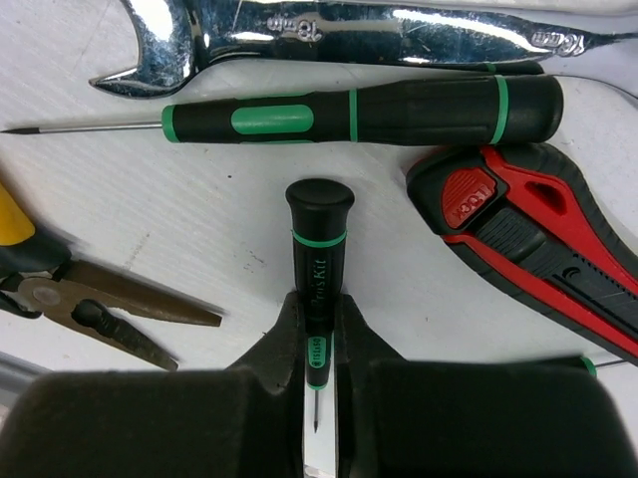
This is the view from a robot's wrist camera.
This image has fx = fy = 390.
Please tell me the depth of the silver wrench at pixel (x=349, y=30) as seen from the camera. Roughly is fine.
91 millimetres.
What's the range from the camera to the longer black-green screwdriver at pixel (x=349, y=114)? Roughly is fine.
95 millimetres.
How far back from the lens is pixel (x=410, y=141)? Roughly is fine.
99 millimetres.
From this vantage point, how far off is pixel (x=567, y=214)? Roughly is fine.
106 millimetres.
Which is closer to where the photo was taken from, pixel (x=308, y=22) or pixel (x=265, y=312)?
Pixel (x=308, y=22).
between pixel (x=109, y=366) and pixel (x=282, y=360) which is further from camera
Pixel (x=109, y=366).
